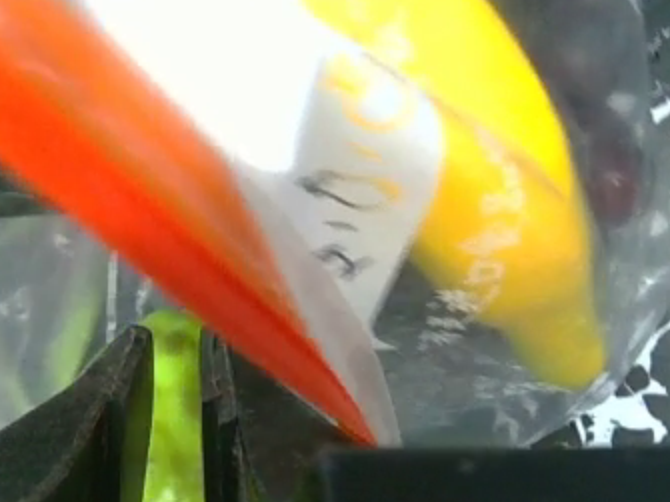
Input: Depth of point column 541, row 11 from the viewer, in cm? Leave out the unit.
Output: 21.8
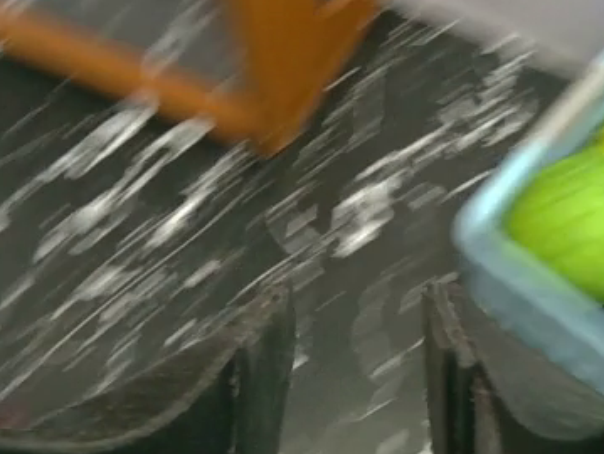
Input: Depth of point column 167, row 66 from the viewer, in cm? Leave out the unit.
Output: 46.6
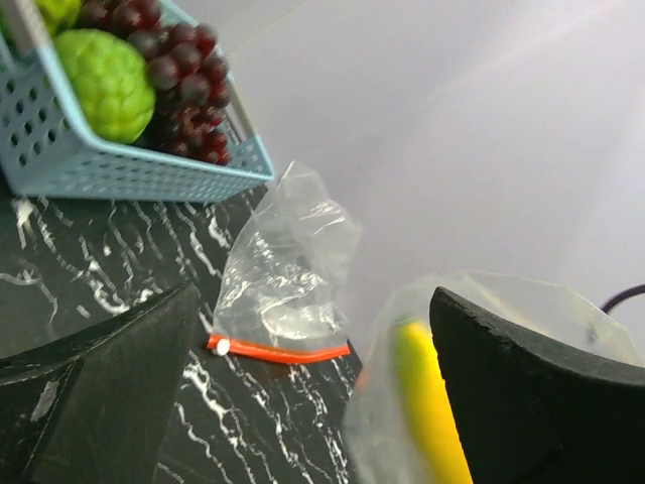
Input: Depth of point column 138, row 246 from the viewer, in cm? Leave out the unit.
Output: 35.0
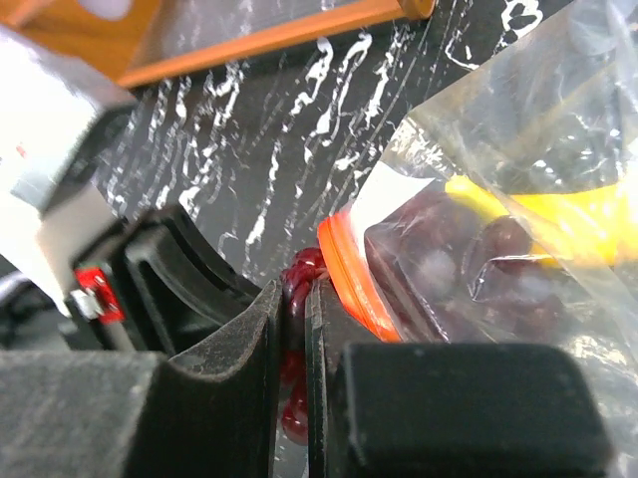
Input: Depth of point column 488, row 176 from the viewer, in cm? Leave out the unit.
Output: 23.7
